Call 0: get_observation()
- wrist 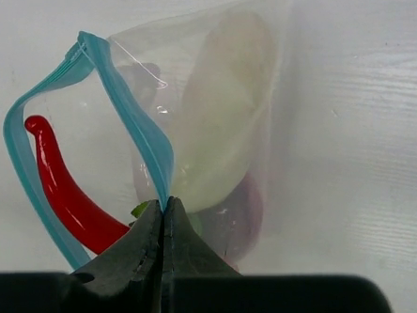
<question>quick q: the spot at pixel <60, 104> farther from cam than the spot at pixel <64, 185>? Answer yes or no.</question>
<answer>Yes</answer>
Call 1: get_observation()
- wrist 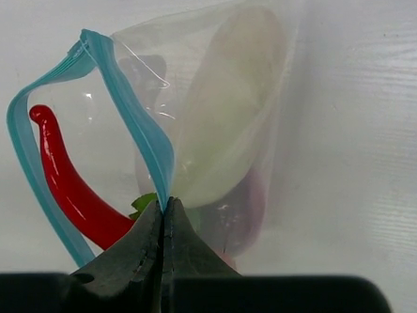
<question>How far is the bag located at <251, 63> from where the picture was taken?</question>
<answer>11.0 inches</answer>
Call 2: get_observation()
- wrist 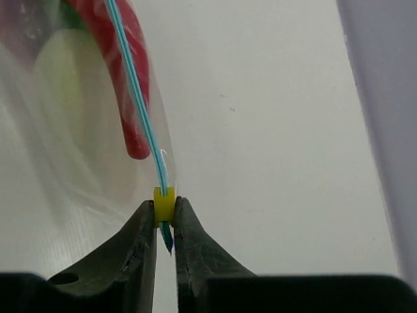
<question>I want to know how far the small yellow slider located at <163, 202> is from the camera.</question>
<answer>5.3 inches</answer>
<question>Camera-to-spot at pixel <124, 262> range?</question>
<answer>3.2 inches</answer>
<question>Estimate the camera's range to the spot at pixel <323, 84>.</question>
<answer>18.1 inches</answer>
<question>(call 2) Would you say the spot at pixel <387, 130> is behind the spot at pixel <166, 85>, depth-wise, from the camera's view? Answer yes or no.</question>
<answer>Yes</answer>
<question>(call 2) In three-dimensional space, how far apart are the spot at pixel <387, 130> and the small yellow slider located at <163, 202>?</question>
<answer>16.9 inches</answer>
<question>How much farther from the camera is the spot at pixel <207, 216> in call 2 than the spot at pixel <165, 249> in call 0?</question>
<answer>10.9 inches</answer>
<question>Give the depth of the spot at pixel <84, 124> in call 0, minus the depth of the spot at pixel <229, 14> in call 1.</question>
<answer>2.0 inches</answer>
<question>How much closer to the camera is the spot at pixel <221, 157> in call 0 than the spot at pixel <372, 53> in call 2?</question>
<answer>7.8 inches</answer>
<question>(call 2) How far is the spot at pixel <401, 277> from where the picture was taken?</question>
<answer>19.7 inches</answer>
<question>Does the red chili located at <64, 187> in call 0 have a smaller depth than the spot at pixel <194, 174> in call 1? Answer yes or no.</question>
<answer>Yes</answer>
